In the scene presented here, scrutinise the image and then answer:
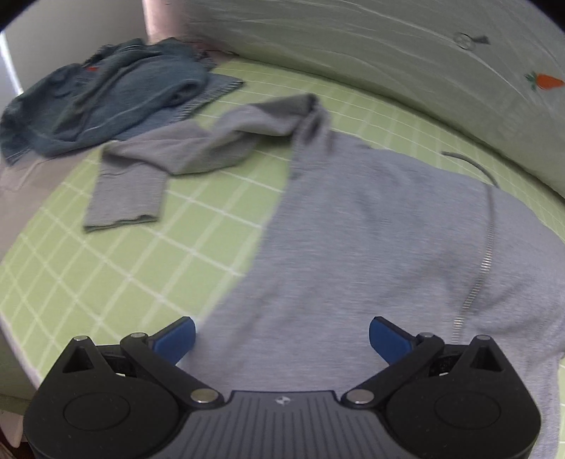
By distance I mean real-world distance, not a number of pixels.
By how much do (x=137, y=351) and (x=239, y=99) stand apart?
0.393m

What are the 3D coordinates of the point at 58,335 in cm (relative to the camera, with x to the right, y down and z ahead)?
(-20.0, 7.1, 16.8)

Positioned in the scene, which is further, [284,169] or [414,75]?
[414,75]

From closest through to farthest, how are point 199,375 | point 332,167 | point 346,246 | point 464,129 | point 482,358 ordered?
point 482,358 < point 199,375 < point 346,246 < point 332,167 < point 464,129

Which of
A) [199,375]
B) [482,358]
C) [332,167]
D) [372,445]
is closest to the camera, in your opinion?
[372,445]

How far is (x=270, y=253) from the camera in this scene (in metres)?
0.205

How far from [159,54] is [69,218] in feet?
1.251

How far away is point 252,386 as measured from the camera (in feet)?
0.508

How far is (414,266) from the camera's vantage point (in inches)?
7.37

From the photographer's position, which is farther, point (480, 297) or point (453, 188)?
point (453, 188)

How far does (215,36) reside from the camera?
43.5 centimetres

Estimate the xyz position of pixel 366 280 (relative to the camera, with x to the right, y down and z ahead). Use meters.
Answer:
(0.063, 0.017, 0.190)

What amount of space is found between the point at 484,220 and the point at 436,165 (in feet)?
0.462

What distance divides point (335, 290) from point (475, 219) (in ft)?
0.489

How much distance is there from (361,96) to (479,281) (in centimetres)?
36.5

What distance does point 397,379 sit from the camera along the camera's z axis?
6.6 centimetres

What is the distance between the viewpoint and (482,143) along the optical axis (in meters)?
0.349

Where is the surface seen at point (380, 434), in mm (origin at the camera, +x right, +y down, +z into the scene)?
(22, 39, 46)

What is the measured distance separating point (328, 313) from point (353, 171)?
5.67 inches

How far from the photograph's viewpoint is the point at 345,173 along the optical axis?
0.796 feet

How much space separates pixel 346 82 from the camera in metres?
0.410

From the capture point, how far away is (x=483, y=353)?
7.3 centimetres

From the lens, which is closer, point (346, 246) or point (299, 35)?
point (346, 246)
